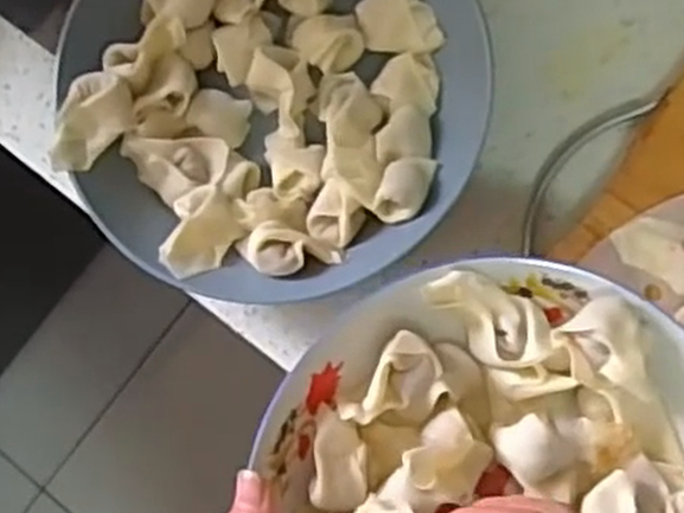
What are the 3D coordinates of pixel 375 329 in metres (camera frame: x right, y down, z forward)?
(0.014, 0.032, 0.410)

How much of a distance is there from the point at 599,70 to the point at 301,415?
249 mm

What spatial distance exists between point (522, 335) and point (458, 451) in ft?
0.187

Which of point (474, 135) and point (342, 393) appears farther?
point (474, 135)

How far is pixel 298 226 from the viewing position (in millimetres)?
484

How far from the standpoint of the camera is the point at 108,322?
48.96 inches

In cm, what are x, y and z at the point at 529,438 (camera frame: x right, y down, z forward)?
(7.7, 7.6, 39.2)

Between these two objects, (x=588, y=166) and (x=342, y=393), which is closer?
(x=342, y=393)

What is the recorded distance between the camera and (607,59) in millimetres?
504

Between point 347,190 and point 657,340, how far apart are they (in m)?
0.159

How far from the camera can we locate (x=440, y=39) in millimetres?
483

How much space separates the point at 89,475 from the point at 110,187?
2.934 ft

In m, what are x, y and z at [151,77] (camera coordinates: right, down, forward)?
(-0.100, -0.093, 0.489)

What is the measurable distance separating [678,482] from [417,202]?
170mm

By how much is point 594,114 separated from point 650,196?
0.178 feet

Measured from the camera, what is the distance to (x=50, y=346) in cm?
123.9

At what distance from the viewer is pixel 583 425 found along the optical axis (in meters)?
0.401

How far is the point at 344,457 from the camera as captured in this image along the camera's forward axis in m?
0.392

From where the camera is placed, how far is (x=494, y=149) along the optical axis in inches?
19.72

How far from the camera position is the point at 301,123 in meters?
0.497
